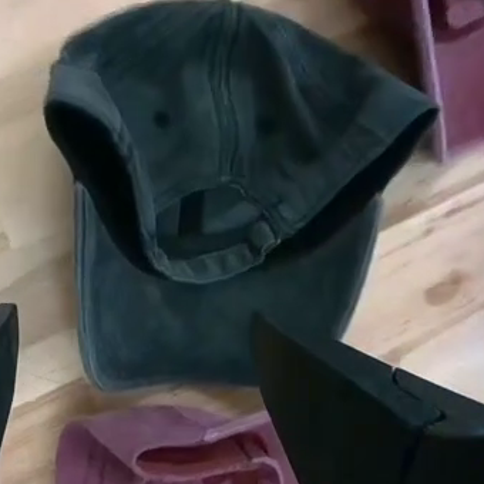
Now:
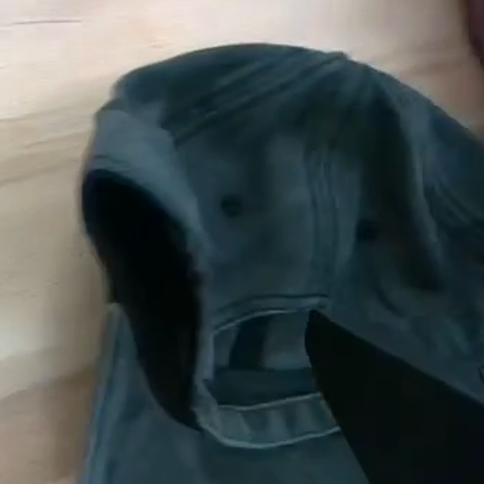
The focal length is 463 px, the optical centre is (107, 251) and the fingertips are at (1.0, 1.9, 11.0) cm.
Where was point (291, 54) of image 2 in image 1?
[186, 3]
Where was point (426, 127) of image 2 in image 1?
[294, 42]
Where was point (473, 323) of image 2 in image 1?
[329, 173]
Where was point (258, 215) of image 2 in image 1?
[180, 123]
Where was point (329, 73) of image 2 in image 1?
[214, 13]
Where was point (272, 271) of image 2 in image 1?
[194, 161]
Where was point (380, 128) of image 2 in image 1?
[258, 48]
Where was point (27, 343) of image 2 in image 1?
[33, 234]
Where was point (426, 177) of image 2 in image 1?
[299, 78]
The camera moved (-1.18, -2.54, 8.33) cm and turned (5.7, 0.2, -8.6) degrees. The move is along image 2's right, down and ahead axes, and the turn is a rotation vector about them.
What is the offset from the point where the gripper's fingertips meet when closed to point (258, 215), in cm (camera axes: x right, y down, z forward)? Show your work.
Same point in image 1: (180, 123)
Lens distortion: small
With the camera's turn undone = (180, 123) rotated by (-5.7, -0.2, 8.6) degrees = (191, 183)
Parallax in x = 191 - 258 = -67 px
Pixels from centre = 191 - 107 = 84 px
Depth = (focal length × move right - pixels from centre × move ahead) / parallax = (463 × (-1.18) - 84 × 8.33) / (-67) = (-546.34 - 699.72) / (-67) = -1246.06 / (-67) = 18.6 cm
Right of the camera = (x - centre x) × depth / focal length = (258 - 107) × 18.6 / 463 = 6.1 cm
Down from the camera = (y - centre y) × depth / focal length = (215 - 251) × 18.6 / 463 = -1.4 cm
From the fingertips = (right, down, depth) - fingertips = (6.1, -1.4, 18.6) - (1.0, 1.9, 11.0) = (5.1, -3.3, 7.6) cm
Between the fingers? no
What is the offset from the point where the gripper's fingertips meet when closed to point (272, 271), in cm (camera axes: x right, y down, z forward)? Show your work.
Same point in image 1: (194, 161)
Lens distortion: small
With the camera's turn undone = (194, 161) rotated by (-5.7, -0.2, 8.6) degrees = (200, 222)
Parallax in x = 200 - 272 = -72 px
Pixels from centre = 200 - 107 = 93 px
Depth = (focal length × move right - pixels from centre × move ahead) / parallax = (463 × (-1.18) - 93 × 8.33) / (-72) = (-546.34 - 774.69) / (-72) = -1321.03 / (-72) = 18.3 cm
Right of the camera = (x - centre x) × depth / focal length = (272 - 107) × 18.3 / 463 = 6.5 cm
Down from the camera = (y - centre y) × depth / focal length = (271 - 251) × 18.3 / 463 = 0.8 cm
From the fingertips = (right, down, depth) - fingertips = (6.5, 0.8, 18.3) - (1.0, 1.9, 11.0) = (5.5, -1.1, 7.3) cm
Between the fingers? no
